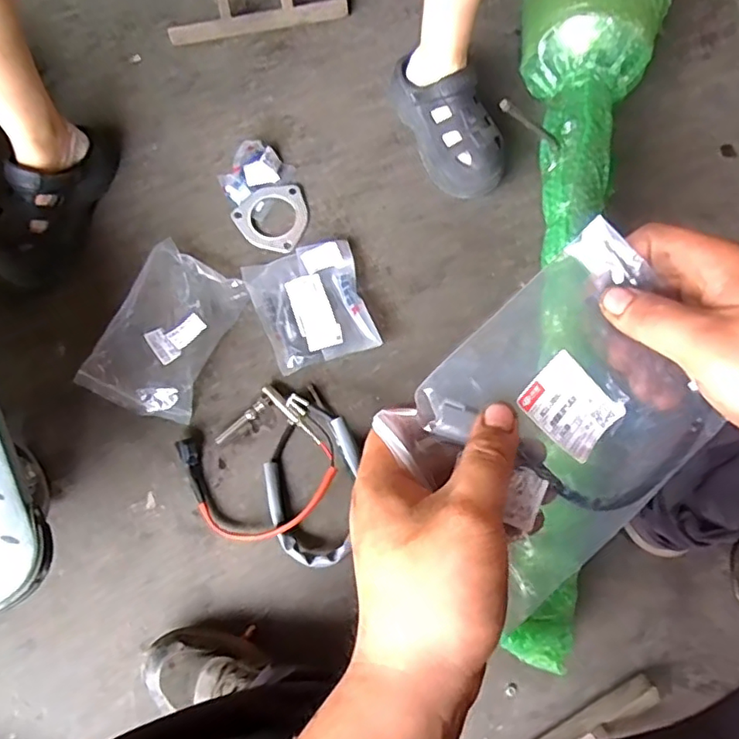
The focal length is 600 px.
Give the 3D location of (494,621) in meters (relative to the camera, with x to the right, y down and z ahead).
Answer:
(0.052, 0.104, 0.247)

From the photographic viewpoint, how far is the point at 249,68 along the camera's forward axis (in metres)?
0.979

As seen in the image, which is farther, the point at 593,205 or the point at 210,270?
the point at 210,270

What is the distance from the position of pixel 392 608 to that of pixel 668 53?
1076mm

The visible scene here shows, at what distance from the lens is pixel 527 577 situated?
0.651 m

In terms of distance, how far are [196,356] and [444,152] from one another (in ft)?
1.479

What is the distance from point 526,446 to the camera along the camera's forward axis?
12.30 inches

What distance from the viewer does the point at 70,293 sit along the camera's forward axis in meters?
0.846

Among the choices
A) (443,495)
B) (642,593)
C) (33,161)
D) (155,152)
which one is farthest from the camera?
(155,152)

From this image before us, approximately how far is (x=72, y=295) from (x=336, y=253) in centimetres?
37.9

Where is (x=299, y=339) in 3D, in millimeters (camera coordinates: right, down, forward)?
(-95, -41, 811)

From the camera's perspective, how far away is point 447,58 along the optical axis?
819mm

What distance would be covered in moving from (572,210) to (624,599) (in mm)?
484

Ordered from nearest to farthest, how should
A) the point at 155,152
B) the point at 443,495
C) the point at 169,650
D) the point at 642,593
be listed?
the point at 443,495 < the point at 169,650 < the point at 642,593 < the point at 155,152

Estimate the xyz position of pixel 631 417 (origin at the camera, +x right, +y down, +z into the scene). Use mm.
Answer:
(140, 26, 320)

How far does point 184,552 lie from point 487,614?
1.901 ft

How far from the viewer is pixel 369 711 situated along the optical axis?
0.229m

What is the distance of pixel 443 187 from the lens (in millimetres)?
877

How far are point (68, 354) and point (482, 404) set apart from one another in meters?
0.711

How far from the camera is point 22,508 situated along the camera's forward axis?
57.6 cm

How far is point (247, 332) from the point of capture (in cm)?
82.7

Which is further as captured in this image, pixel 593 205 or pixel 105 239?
pixel 105 239

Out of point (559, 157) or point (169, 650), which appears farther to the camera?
point (559, 157)
